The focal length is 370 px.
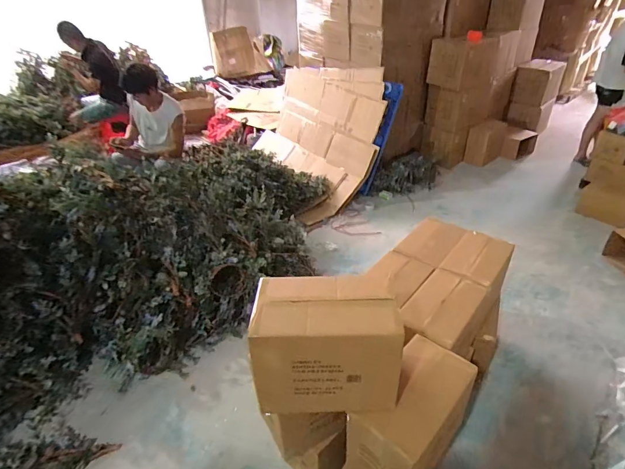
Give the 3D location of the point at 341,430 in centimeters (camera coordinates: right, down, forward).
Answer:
(10.4, 67.8, 128.4)

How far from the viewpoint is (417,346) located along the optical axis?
121.8cm

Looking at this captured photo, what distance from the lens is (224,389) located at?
1808 millimetres

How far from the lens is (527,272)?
2.426m

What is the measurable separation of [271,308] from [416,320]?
61.7 cm

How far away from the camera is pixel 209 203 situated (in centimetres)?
226.5

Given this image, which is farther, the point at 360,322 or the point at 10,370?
the point at 10,370

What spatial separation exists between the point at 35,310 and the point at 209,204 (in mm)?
943

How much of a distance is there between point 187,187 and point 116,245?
492 mm

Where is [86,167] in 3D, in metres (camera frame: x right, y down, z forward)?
(-1.143, -0.342, 2.017)

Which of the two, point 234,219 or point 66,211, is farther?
point 234,219

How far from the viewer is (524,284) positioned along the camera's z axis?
92.66 inches

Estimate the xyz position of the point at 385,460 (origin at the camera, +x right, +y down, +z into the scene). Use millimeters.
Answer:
(203, 626, 1020)

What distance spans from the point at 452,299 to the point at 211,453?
1.140 meters

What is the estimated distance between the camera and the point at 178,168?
6.936ft

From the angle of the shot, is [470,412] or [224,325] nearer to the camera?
[470,412]

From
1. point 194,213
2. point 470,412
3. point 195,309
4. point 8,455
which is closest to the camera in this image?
point 8,455

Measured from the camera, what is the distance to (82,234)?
5.917 ft

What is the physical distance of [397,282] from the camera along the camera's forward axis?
1.494 metres

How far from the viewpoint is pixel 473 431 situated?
156.9 cm

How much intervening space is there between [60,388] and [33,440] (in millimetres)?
248

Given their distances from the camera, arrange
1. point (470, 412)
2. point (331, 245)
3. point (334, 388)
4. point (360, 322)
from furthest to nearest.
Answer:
point (331, 245)
point (470, 412)
point (334, 388)
point (360, 322)

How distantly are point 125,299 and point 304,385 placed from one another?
136.7cm
